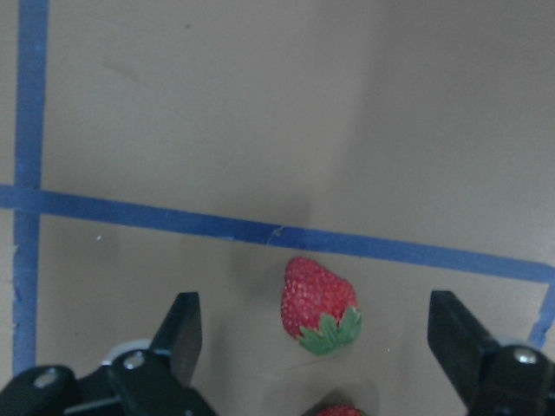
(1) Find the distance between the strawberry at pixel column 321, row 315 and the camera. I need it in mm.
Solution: 158 millimetres
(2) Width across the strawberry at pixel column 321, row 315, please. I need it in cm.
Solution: 3.5 centimetres
